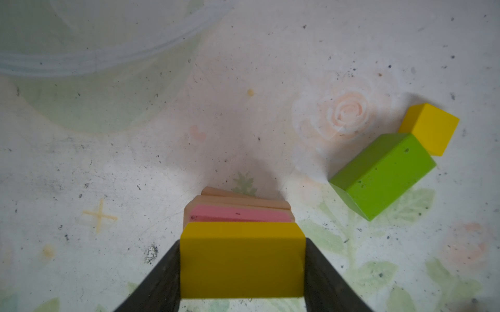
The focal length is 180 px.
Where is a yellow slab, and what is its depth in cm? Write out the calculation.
Position in the image: (242, 259)
Endpoints: (180, 260), (304, 260)
Size in the image = 304 - 180 = 124 px
Physical size ~ 5.9 cm
Depth = focal length * physical size / size in the image = 180 * 5.9 / 124 = 8.6 cm
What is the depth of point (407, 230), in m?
0.156
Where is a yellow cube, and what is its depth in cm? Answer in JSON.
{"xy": [433, 125], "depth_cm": 13.5}
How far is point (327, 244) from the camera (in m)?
0.160
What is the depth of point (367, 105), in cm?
15.2
